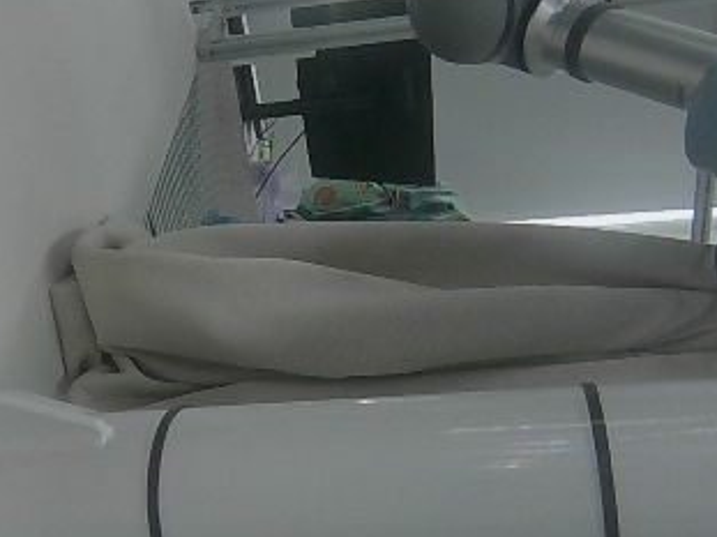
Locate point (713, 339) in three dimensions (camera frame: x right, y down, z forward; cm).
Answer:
(33.5, 6.9, 106.4)

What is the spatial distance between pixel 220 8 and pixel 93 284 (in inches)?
45.64

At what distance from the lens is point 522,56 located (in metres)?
1.33

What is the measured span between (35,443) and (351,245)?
0.49 meters

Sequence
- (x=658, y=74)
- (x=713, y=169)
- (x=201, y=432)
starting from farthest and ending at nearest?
(x=658, y=74)
(x=713, y=169)
(x=201, y=432)

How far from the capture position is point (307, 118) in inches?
102.70

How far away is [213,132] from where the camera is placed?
1.89 metres

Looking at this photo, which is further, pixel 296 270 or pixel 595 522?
pixel 296 270

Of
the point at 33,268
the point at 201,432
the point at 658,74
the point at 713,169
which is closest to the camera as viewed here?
the point at 201,432

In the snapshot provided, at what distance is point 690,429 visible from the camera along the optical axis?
62.4cm

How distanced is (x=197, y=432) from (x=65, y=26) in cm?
64.1

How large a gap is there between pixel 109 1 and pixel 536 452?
90.9 cm

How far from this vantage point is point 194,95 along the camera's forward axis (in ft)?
5.76

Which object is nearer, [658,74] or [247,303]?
[247,303]

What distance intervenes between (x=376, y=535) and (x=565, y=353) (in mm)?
475

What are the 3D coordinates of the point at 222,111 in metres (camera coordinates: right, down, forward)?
(-0.255, -0.296, 1.998)

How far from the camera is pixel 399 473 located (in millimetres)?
625

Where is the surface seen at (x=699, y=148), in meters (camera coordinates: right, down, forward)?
(0.311, -0.109, 1.034)

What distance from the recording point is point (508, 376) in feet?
3.40

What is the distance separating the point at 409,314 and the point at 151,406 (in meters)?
0.27

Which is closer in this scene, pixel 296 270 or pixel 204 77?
pixel 296 270

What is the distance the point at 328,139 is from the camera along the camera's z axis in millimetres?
2653

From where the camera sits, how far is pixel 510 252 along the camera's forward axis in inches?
42.60
